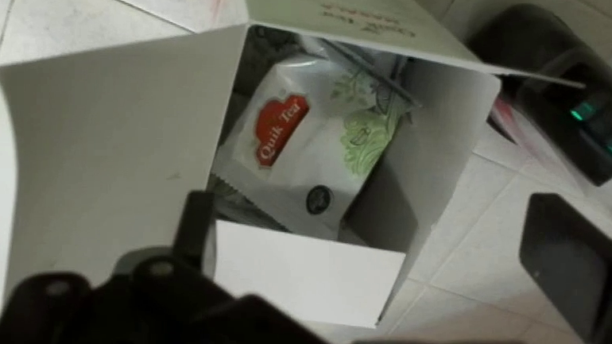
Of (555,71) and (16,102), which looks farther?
(555,71)

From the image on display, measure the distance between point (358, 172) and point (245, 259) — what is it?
68mm

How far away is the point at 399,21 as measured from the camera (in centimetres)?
24.7

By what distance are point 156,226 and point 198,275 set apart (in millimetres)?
97

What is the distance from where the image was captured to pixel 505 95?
294 millimetres

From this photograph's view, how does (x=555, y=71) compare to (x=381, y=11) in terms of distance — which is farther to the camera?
(x=555, y=71)

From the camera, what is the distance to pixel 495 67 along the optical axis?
0.713 ft

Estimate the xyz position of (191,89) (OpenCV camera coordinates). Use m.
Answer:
(-0.036, -0.026, 0.182)

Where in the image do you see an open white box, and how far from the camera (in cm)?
[117, 141], 16.2 cm

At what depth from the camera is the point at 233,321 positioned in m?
0.092

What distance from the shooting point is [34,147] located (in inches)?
4.99

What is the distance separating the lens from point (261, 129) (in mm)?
248

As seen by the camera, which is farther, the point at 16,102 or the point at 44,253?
the point at 44,253

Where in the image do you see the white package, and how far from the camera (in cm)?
(315, 137), 26.1 cm

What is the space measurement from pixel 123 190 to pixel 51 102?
0.180 feet

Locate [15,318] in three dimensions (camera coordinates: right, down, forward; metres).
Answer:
(-0.049, 0.025, 0.096)

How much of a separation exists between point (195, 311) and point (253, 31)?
18.8cm

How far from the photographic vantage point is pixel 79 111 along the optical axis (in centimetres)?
13.9

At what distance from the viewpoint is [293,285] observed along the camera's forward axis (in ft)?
0.818
